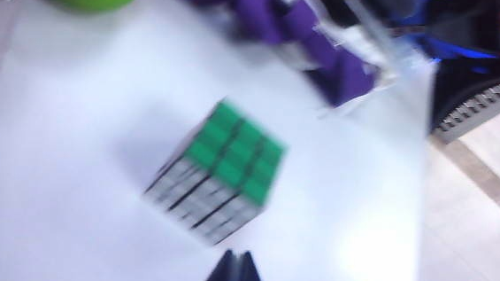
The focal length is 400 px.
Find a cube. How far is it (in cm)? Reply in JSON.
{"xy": [212, 187], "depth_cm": 22.8}
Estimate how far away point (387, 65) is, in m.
0.494
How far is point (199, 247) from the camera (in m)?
0.255
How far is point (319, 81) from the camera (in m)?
0.448
